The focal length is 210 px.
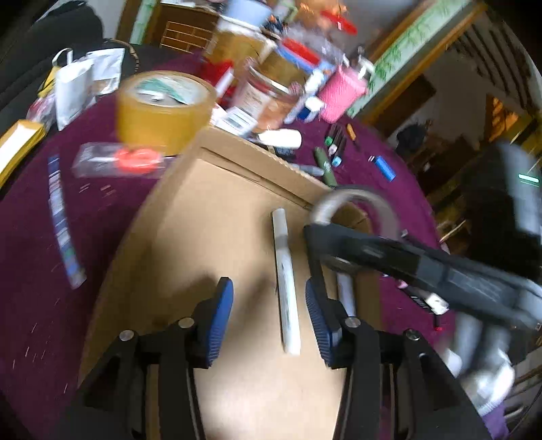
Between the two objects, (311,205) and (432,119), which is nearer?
(311,205)

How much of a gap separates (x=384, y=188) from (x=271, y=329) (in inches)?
16.17

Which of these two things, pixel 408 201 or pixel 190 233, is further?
pixel 408 201

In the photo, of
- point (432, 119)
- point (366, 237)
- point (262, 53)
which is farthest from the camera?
point (432, 119)

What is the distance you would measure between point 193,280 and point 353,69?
1.596 ft

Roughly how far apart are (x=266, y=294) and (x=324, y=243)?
6.9cm

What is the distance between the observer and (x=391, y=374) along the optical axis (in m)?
0.059

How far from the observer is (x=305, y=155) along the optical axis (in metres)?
0.297

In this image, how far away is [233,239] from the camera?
0.168 meters

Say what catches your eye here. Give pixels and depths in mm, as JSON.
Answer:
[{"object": "white marker", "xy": [286, 281], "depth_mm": 163}]

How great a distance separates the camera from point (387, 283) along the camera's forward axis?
253 mm

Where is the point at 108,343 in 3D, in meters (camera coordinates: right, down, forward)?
(-0.094, 0.068, 0.080)

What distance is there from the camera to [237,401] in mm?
105

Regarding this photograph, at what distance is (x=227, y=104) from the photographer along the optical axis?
0.243 metres

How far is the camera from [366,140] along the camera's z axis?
532 mm

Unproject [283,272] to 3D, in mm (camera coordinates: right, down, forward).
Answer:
(12, 37, 168)

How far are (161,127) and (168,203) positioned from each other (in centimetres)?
7.0

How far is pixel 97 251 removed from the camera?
0.110 m
